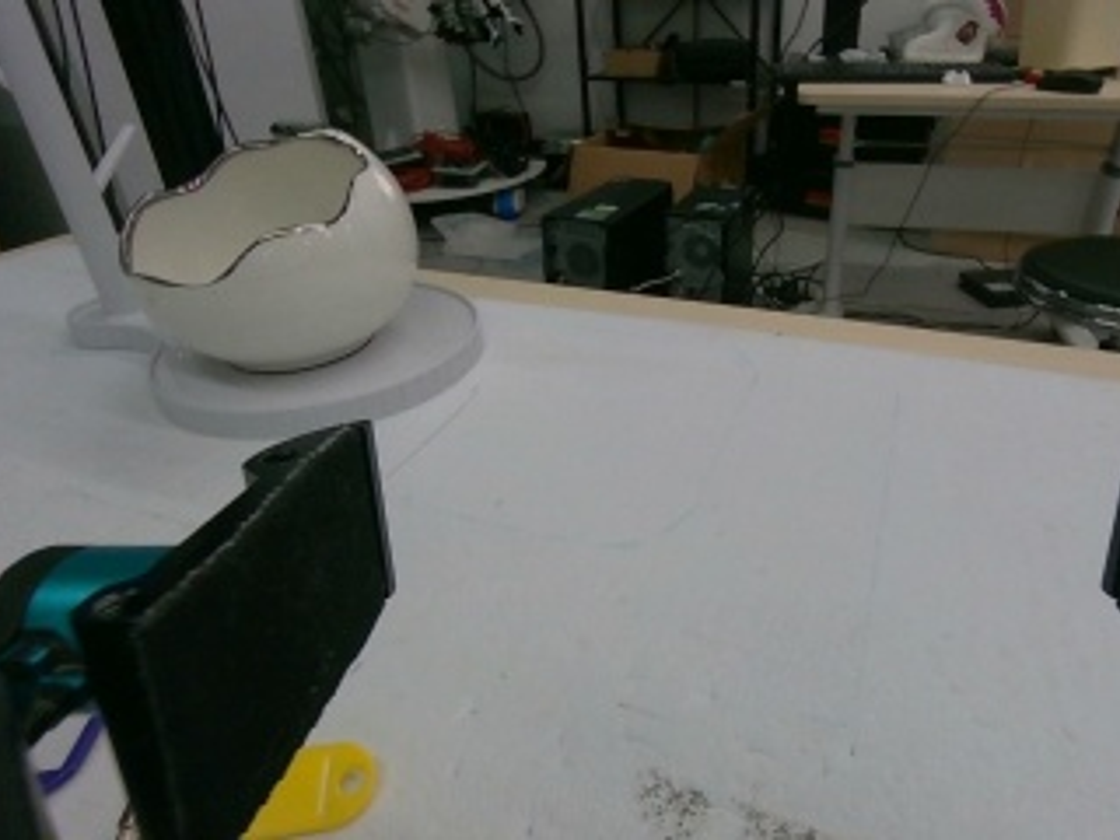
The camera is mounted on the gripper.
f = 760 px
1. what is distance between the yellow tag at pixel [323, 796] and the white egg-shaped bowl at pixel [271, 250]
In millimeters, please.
226 mm
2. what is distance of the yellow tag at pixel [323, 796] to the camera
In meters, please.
0.193 m
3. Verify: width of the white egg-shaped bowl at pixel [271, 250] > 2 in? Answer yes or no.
yes
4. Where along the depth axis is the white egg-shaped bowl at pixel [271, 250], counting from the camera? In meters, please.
0.322 m
